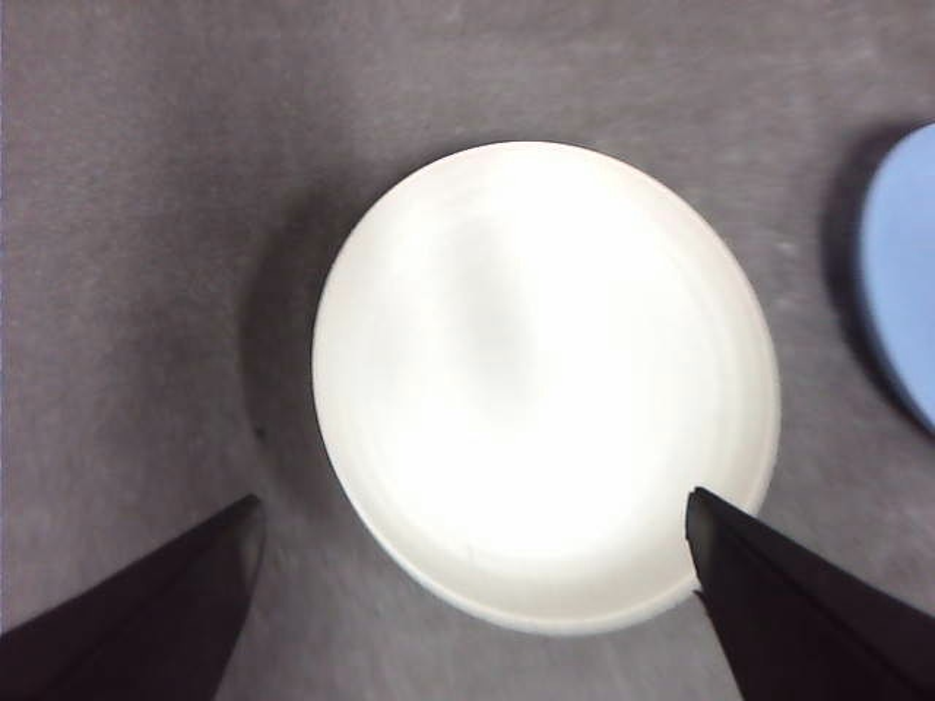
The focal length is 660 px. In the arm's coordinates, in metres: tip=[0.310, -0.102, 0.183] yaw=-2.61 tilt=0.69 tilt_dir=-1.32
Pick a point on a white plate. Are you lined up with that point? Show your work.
White plate: pixel (541, 378)
Going straight down, the gripper lands at: (402, 536)
Offset right in the picture: about 0.062 m
Offset up in the picture: about 0.068 m
Picture right, in the arm's axes = (cos(yaw), sin(yaw)) = (cos(-2.61), sin(-2.61)) = (-0.862, -0.507)
Picture up, in the arm's axes = (-sin(yaw), cos(yaw)) = (0.507, -0.862)
Move = offset right * picture right + offset up * picture up = 0.062 * (-0.862, -0.507) + 0.068 * (0.507, -0.862) = (-0.019, -0.090) m
Target = tip + move = (0.310, -0.102) + (-0.019, -0.090) = (0.291, -0.192) m
Distance to move = sqrt((-0.019)^2 + (-0.090)^2) = 0.092 m
Lined up (within 0.02 m)? 0.092 >= 0.02, so no
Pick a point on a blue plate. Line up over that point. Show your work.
Blue plate: pixel (906, 278)
Going straight down, the gripper lands at: (402, 536)
Offset right in the picture: about 0.266 m
Offset up in the picture: about 0.133 m
Picture right, in the arm's axes = (cos(yaw), sin(yaw)) = (cos(-2.61), sin(-2.61)) = (-0.862, -0.507)
Picture up, in the arm's axes = (-sin(yaw), cos(yaw)) = (0.507, -0.862)
Move = offset right * picture right + offset up * picture up = 0.266 * (-0.862, -0.507) + 0.133 * (0.507, -0.862) = (-0.162, -0.250) m
Target = tip + move = (0.310, -0.102) + (-0.162, -0.250) = (0.148, -0.352) m
Distance to move = sqrt((-0.162)^2 + (-0.250)^2) = 0.298 m
Lined up before moving (within 0.02 m)? 0.298 >= 0.02, so no
